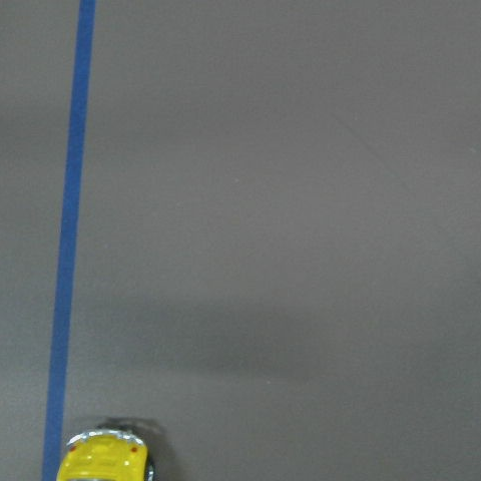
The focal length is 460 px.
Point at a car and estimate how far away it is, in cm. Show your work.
Location: (108, 455)
Opposite edges: (66, 454), (149, 454)
Apparent size = 149 - 66 = 83 px
Actual size ≈ 4.2 cm
Depth = focal length · actual size / apparent size = 460 · 4.2 / 83 = 23.3 cm
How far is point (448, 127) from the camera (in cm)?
25.2
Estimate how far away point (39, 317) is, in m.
0.266
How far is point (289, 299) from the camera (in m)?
0.253
